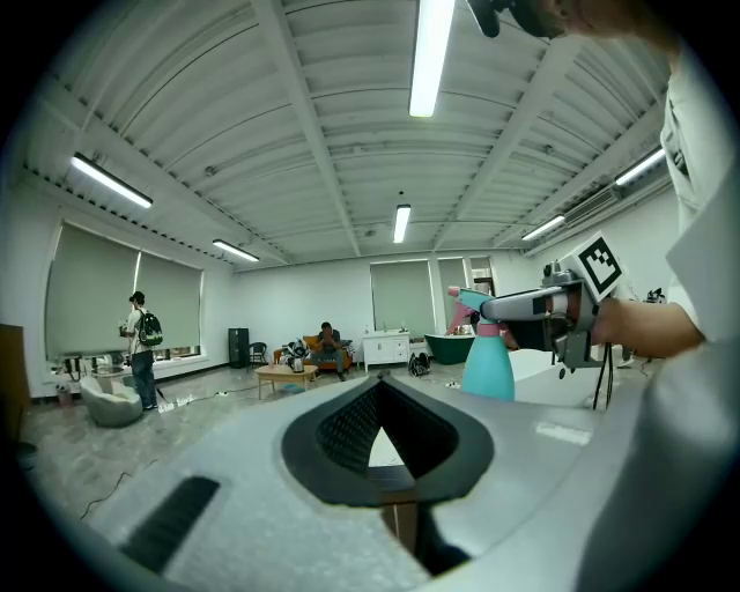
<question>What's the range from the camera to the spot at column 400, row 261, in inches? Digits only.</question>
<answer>183.6</answer>
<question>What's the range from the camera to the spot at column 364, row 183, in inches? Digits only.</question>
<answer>84.9</answer>
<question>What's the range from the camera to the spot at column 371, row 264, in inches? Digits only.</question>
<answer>182.3</answer>
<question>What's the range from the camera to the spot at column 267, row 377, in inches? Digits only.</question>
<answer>88.9</answer>
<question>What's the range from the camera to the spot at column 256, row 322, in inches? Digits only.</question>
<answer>170.0</answer>
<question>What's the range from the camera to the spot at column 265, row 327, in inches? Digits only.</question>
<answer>169.4</answer>
